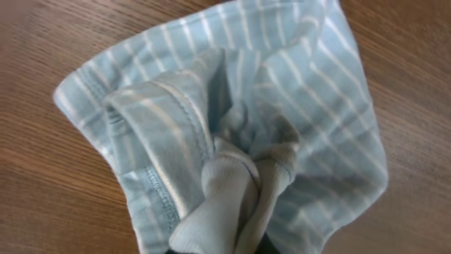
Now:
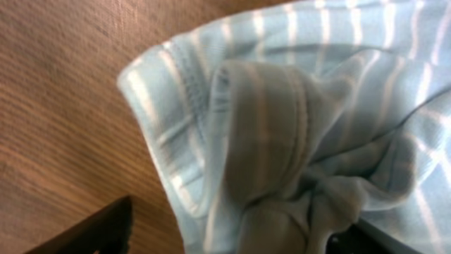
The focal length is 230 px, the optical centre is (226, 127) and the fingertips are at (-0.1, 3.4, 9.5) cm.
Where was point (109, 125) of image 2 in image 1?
[62, 120]
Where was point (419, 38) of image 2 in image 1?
[232, 35]
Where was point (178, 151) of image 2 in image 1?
[99, 132]
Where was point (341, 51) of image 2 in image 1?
[187, 52]
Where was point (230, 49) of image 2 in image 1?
[116, 64]
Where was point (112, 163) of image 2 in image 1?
[69, 145]
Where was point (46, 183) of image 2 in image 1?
[30, 166]
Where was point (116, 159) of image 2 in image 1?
[71, 142]
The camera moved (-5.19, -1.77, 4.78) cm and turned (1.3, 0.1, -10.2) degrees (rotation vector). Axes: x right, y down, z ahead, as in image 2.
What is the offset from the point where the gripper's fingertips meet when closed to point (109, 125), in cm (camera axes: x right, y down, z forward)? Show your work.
In image 1: (62, 120)
Lens distortion: small
Without the rotation = (62, 120) rotated by (-1.3, -0.1, 10.2) degrees = (65, 96)
Parallax in x = 65 - 109 = -44 px
Pixels from centre = 65 - 226 = -161 px
Depth = (focal length * move right - pixels from centre * move ahead) / parallax = (230 * (-5.19) - (-161) * 4.78) / (-44) = (-1193.7 - (-769.58)) / (-44) = -424.12 / (-44) = 9.6 cm
Right of the camera = (x - centre x) * depth / focal length = (109 - 226) * 9.6 / 230 = -4.9 cm
Down from the camera = (y - centre y) * depth / focal length = (125 - 127) * 9.6 / 230 = -0.1 cm
From the fingertips = (right, down, depth) - fingertips = (-4.9, -0.1, 9.6) - (-0.1, 3.4, 9.5) = (-4.8, -3.5, 0.1) cm
Would closing now pinch that exact spot? no
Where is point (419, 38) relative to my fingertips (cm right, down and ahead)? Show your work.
In image 1: (232, 35)
Lens distortion: small
Without the rotation = (232, 35) rotated by (-1.3, -0.1, 10.2) degrees = (247, 43)
Parallax in x = 247 - 419 = -172 px
Pixels from centre = 247 - 226 = 21 px
Depth = (focal length * move right - pixels from centre * move ahead) / parallax = (230 * (-5.19) - 21 * 4.78) / (-172) = (-1193.7 - 100.38) / (-172) = -1294.08 / (-172) = 7.5 cm
Right of the camera = (x - centre x) * depth / focal length = (419 - 226) * 7.5 / 230 = 6.3 cm
Down from the camera = (y - centre y) * depth / focal length = (38 - 127) * 7.5 / 230 = -2.9 cm
From the fingertips = (right, down, depth) - fingertips = (6.3, -2.9, 7.5) - (-0.1, 3.4, 9.5) = (6.4, -6.3, -2.0) cm
Would closing now pinch that exact spot? no
